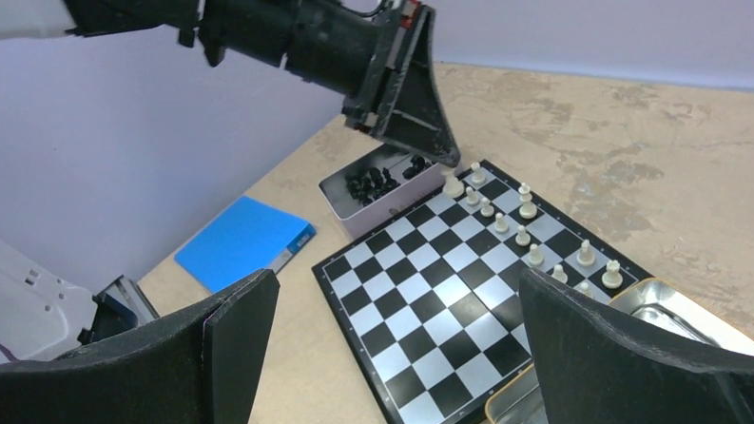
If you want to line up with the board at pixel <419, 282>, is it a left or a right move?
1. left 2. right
2. right
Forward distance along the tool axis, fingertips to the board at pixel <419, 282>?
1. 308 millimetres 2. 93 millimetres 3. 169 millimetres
3. 169 millimetres
